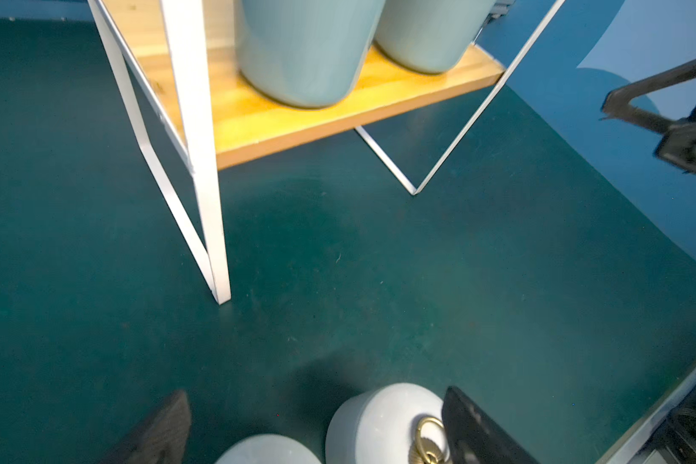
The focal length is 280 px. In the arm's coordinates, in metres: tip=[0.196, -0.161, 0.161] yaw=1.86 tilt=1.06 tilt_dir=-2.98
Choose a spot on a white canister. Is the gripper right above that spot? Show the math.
White canister: pixel (371, 429)
Where the gripper would land: (271, 412)
Gap right in the image ≈ 0.050 m
Gap up in the image ≈ -0.011 m
Image right, in the arm's axes = (cos(yaw), sin(yaw)) = (cos(1.86), sin(1.86)) = (-0.285, 0.958)
Image up, in the arm's axes = (-sin(yaw), cos(yaw)) = (-0.958, -0.285)
Move = gap right × image right + gap up × image up = 0.050 × (-0.285, 0.958) + (-0.011) × (-0.958, -0.285) = (-0.004, 0.051) m
New position = tip + move = (0.196, -0.161) + (-0.004, 0.051) = (0.192, -0.110) m
Distance to move = √((-0.004)² + 0.051²) = 0.051 m
Lined up (within 0.02 m)? 0.051 ≥ 0.02, so no
